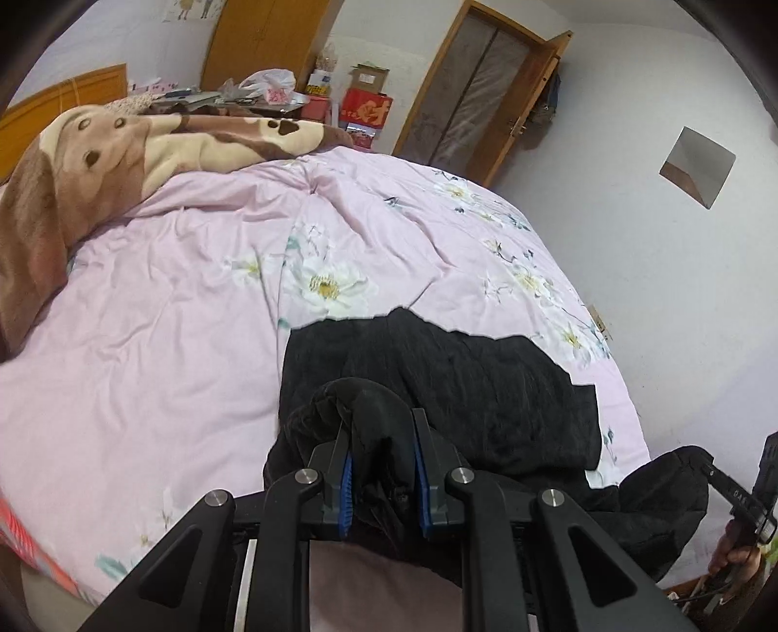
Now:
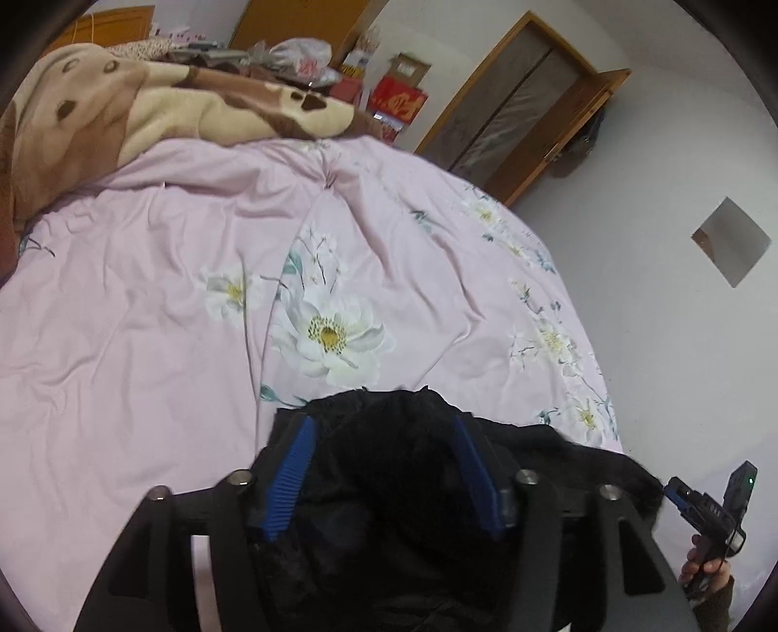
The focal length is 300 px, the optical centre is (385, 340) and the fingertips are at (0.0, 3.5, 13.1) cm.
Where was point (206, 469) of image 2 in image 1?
[242, 379]
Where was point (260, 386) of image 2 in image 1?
[277, 320]
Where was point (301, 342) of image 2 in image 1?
[305, 293]
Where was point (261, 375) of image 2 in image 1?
[278, 313]
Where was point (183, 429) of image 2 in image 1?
[224, 355]
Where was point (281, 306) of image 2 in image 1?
[287, 269]
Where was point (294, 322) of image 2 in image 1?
[298, 280]
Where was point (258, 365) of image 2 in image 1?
[275, 308]
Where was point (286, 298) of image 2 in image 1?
[290, 264]
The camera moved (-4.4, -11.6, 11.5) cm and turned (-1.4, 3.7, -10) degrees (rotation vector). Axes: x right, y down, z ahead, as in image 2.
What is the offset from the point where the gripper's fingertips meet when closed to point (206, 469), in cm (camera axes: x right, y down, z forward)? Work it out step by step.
In image 1: (242, 379)
Lens distortion: too large to triangulate
Estimated depth ≈ 23.1 cm
Right of the camera ≈ -17.2 cm
Down from the camera ≈ 12.4 cm
From the fingertips = (right, down, depth) - fingertips = (-17.2, 12.4, 23.1) - (0.0, 3.5, 13.1) = (-17.2, 8.9, 10.0) cm
Between the fingers? no
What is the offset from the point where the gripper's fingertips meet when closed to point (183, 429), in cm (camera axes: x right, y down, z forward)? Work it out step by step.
In image 1: (224, 355)
Lens distortion: too large to triangulate
Estimated depth ≈ 23.9 cm
Right of the camera ≈ -20.2 cm
Down from the camera ≈ 8.9 cm
From the fingertips = (right, down, depth) - fingertips = (-20.2, 8.9, 23.9) - (0.0, 3.5, 13.1) = (-20.2, 5.4, 10.8) cm
Between the fingers? no
